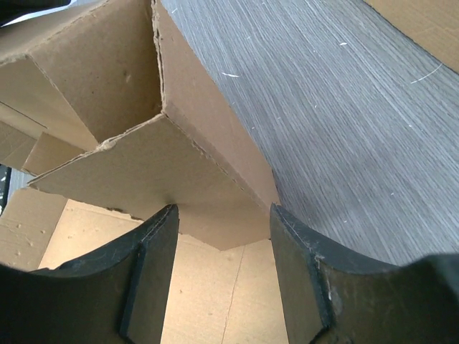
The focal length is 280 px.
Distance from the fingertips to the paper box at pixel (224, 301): 0.119 m.
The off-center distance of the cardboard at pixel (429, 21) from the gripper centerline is 0.167 m right.
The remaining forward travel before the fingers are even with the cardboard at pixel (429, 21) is 0.159 m.
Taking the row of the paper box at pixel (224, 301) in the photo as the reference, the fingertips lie above it.
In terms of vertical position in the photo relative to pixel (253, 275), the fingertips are further up.
